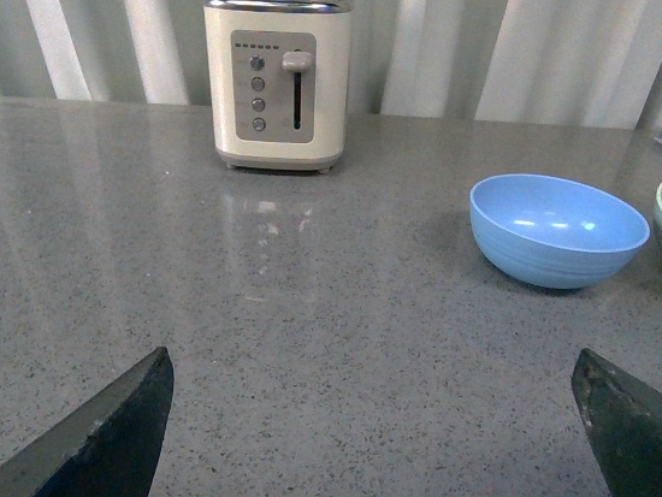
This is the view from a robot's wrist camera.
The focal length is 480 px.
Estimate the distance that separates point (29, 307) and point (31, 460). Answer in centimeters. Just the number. 32.0
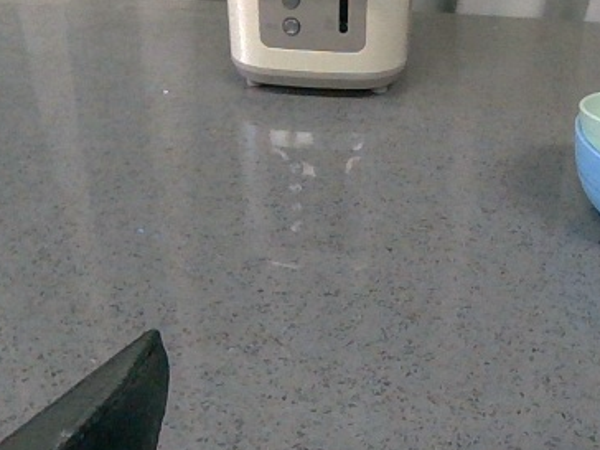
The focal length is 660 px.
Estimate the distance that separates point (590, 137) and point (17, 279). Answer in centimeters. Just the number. 31.9
